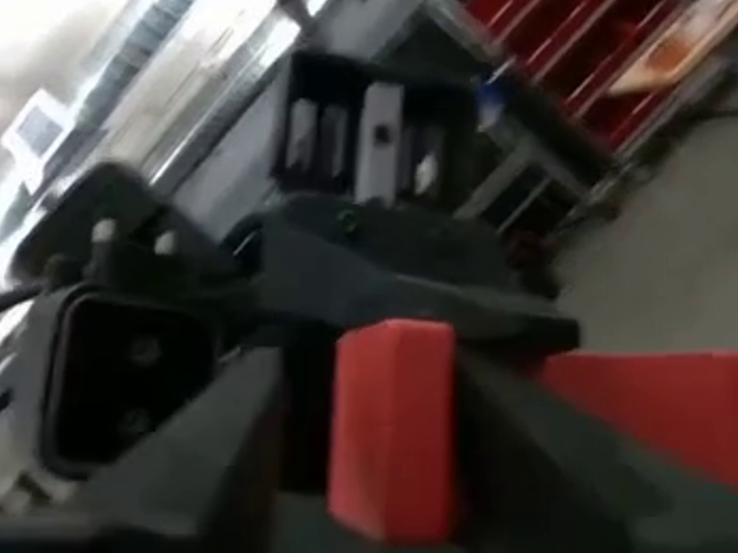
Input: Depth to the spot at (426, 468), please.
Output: About 9 centimetres
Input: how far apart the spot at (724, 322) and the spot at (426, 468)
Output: About 254 centimetres
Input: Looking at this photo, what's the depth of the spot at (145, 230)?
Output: About 24 centimetres
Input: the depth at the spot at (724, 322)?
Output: About 236 centimetres
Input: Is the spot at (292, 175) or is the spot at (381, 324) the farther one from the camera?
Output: The spot at (292, 175)
